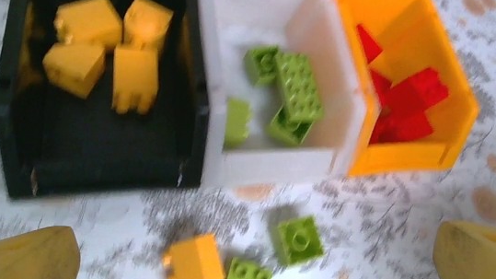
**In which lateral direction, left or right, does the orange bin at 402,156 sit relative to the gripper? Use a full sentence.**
With respect to the fingers, the orange bin at 402,156 is located on the right.

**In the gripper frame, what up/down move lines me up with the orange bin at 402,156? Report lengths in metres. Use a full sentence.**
For the arm to point straight at the orange bin at 402,156, its up/down shift in gripper coordinates is 0.102 metres down.

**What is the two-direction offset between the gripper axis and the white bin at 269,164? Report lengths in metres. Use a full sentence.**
To center the white bin at 269,164 on the tool axis, the gripper moves 0.013 metres to the right and 0.083 metres down.

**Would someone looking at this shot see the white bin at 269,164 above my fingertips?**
Yes.

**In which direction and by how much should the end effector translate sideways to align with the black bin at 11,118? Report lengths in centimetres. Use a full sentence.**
For the fingers to line up with the black bin at 11,118, the hand should shift 13.3 centimetres to the left.

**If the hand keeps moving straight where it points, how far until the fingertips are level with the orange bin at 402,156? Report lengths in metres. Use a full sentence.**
The gripper's remaining advance to be level with the orange bin at 402,156 is 0.194 metres.

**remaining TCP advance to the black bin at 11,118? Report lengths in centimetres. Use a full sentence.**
The black bin at 11,118 lies ahead of the gripper tips, along the gripper axis, by 10.4 centimetres.

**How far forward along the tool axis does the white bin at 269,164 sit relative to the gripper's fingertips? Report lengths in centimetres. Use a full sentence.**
The along-axis distance from the fingertips to the white bin at 269,164 works out to 15.5 centimetres.

